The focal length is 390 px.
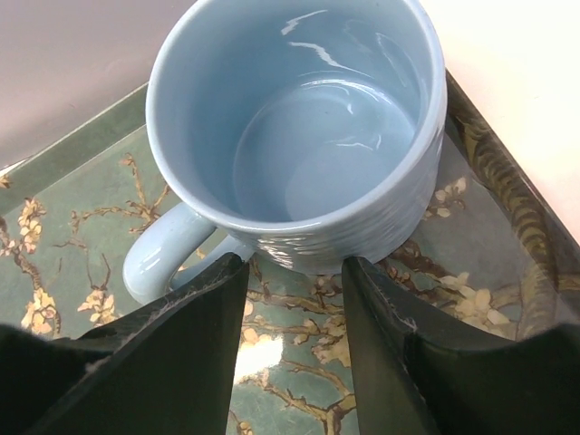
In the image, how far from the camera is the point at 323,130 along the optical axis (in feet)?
0.542

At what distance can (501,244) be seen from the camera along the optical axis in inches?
6.77

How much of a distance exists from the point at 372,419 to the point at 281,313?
9.5cm

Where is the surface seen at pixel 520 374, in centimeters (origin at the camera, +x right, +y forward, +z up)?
(2.4, 3.9, -1.6)

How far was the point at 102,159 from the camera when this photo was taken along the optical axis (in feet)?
0.753

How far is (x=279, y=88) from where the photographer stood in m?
0.164

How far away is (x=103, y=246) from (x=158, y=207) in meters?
0.038

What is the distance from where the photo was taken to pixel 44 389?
39 millimetres

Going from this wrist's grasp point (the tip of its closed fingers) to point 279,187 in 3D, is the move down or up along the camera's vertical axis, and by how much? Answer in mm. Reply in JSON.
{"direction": "up", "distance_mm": 30}

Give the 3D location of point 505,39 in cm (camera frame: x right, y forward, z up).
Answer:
(10.9, 19.2, 9.0)

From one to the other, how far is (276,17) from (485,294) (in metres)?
0.142

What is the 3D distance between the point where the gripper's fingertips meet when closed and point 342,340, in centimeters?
5.4

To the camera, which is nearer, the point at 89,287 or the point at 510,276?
the point at 510,276

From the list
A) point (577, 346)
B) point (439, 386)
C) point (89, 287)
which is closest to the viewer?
point (577, 346)

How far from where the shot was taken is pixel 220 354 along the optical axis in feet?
0.355

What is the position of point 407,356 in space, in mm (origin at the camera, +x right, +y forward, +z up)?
(20, 67, -24)

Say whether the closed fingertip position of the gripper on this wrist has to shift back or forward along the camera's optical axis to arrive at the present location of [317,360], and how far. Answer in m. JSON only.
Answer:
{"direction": "forward", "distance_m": 0.031}

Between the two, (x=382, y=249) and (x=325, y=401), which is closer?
(x=382, y=249)

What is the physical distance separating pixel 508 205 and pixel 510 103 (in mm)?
53

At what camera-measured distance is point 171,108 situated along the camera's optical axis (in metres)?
0.124

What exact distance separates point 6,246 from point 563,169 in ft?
0.996

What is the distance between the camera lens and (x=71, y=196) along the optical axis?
0.755 feet

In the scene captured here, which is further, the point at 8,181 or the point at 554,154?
the point at 8,181

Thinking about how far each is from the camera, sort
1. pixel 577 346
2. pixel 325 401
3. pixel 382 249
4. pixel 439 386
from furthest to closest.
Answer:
pixel 325 401 → pixel 382 249 → pixel 439 386 → pixel 577 346

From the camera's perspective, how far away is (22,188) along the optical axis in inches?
9.18

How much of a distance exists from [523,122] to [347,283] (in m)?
0.123

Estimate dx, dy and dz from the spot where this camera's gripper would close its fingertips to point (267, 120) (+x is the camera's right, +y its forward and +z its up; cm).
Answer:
(-1.1, 1.8, 5.9)
